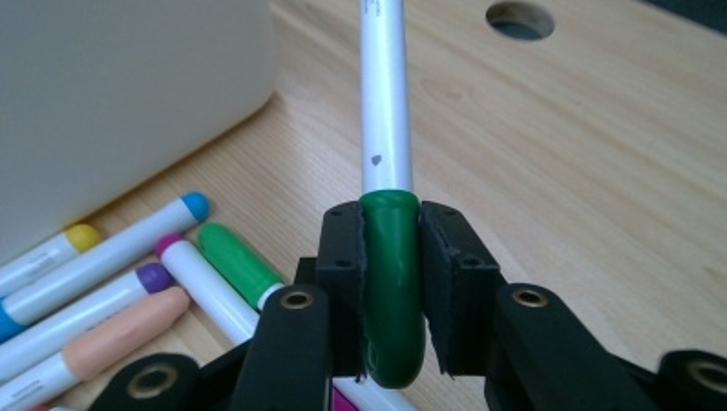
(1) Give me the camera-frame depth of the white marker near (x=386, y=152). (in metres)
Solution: approx. 0.111 m
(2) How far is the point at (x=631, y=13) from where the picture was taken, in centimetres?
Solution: approx. 29.7 cm
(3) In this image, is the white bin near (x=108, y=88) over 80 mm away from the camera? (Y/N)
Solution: Y
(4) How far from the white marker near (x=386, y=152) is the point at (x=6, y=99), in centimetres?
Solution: approx. 12.9 cm
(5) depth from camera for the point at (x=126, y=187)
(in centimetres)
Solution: approx. 19.2 cm
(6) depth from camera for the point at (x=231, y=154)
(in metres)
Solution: approx. 0.220 m
